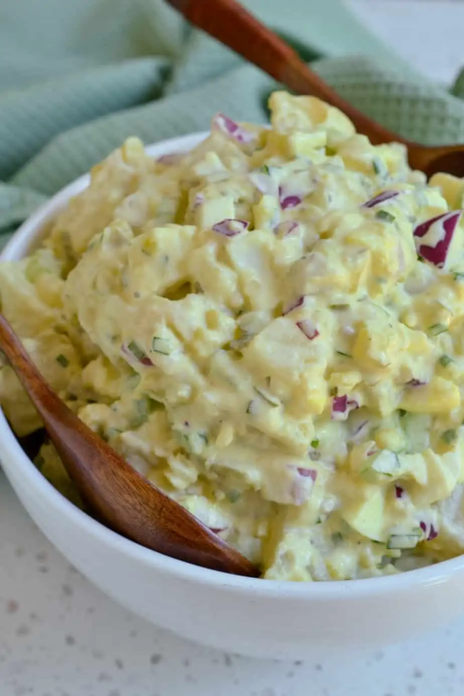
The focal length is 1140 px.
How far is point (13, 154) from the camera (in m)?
0.515
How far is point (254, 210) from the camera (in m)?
0.361
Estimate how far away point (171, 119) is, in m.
0.504
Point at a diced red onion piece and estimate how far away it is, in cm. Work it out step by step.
Pixel: (232, 129)
Edge pixels: (213, 117), (252, 140)
Apparent size = √((252 - 213)² + (140 - 117)²) = 45 px
Physical size ≈ 1.6 cm
Distance from the camera = focal length × physical size / apparent size = 1140 × 1.6 / 45 = 40.5 cm
